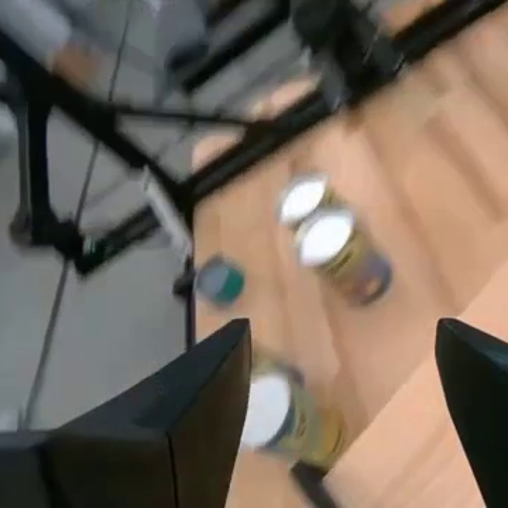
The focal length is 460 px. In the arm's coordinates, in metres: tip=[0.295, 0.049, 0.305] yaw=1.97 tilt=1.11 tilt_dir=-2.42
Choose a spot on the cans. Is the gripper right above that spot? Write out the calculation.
Cans: pixel (339, 251)
Going straight down, the gripper lands: right of the picture
Offset right in the picture ~ -0.113 m
Offset up in the picture ~ 0.218 m
Picture right, in the arm's axes = (cos(yaw), sin(yaw)) = (cos(1.97), sin(1.97)) = (-0.389, 0.921)
Picture up, in the arm's axes = (-sin(yaw), cos(yaw)) = (-0.921, -0.389)
Move = offset right * picture right + offset up * picture up = -0.113 * (-0.389, 0.921) + 0.218 * (-0.921, -0.389) = (-0.157, -0.189) m
Goal = tip + move = (0.295, 0.049) + (-0.157, -0.189) = (0.138, -0.140) m
Distance to move = sqrt((-0.157)**2 + (-0.189)**2) = 0.246 m
Lined up (within 0.02 m)? 0.246 >= 0.02, so no
